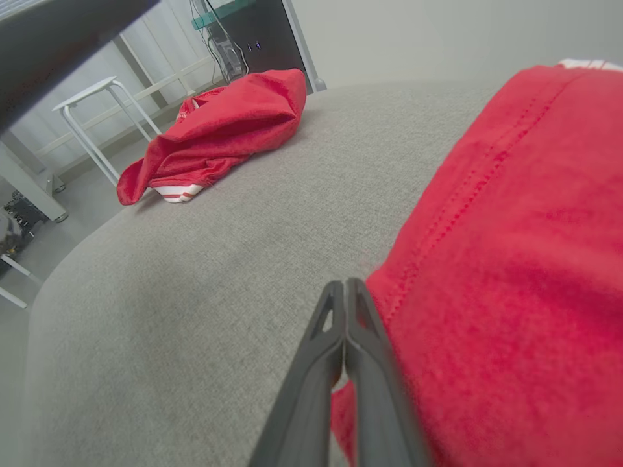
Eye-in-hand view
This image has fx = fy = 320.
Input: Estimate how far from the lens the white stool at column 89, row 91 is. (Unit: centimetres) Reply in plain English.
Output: Close to 129.4 cm.
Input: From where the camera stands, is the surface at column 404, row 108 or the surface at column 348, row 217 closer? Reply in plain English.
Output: The surface at column 348, row 217 is closer to the camera.
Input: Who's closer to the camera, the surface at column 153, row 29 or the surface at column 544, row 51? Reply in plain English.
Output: The surface at column 544, row 51 sits closer.
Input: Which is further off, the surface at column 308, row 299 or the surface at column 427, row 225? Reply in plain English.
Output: The surface at column 308, row 299 is the more distant one.
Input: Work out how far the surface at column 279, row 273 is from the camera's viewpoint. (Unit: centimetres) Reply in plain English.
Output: I'd say 17.2 cm.
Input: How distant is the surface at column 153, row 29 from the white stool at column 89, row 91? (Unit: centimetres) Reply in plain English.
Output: 107.9 cm
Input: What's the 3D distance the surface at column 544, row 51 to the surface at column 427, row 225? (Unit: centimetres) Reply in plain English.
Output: Around 60.8 cm.
